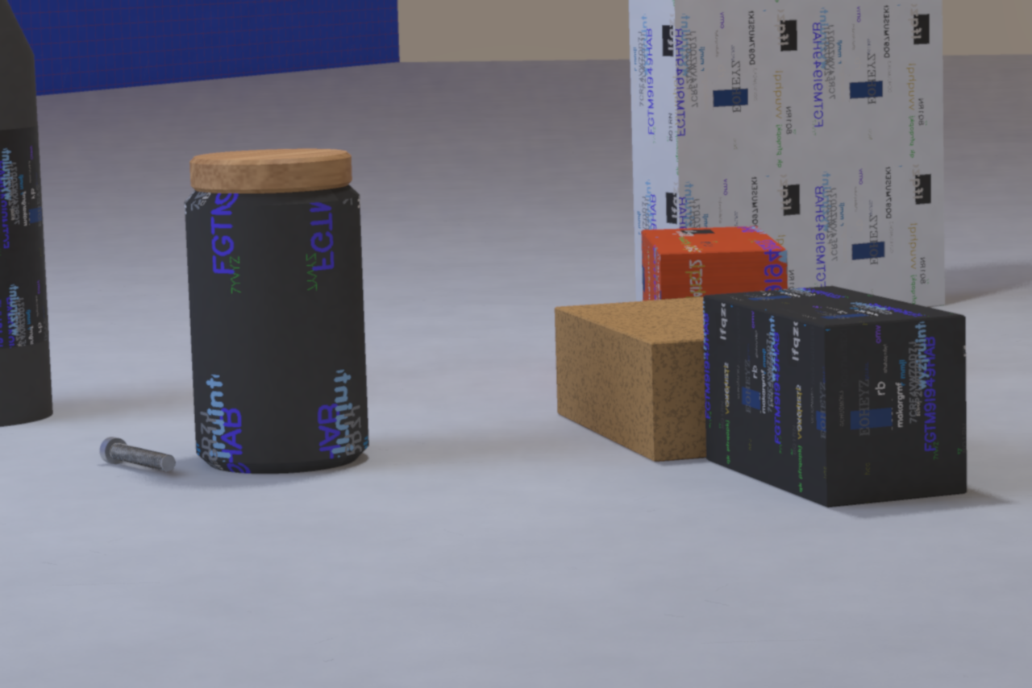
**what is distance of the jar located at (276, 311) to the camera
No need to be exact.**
That's 1.2 metres.

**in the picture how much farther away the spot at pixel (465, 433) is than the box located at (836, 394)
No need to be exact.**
By about 0.2 metres.

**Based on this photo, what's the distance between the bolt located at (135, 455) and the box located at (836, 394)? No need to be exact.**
Approximately 0.3 metres.

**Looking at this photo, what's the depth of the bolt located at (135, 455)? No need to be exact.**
The depth is 1.3 metres.

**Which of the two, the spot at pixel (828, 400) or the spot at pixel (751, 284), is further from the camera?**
The more distant is the spot at pixel (751, 284).

